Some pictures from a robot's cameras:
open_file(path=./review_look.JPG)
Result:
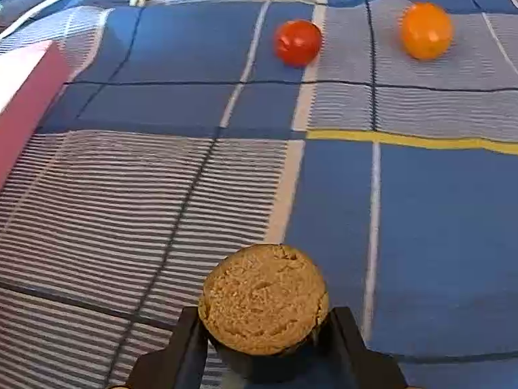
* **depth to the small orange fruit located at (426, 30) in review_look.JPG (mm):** 214
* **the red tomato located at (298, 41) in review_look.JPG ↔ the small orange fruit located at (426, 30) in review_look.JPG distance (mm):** 76
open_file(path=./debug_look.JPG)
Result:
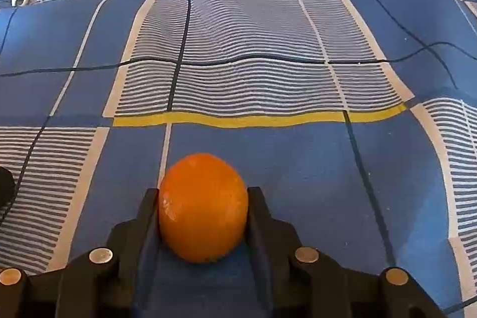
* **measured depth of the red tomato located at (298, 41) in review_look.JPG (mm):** 226
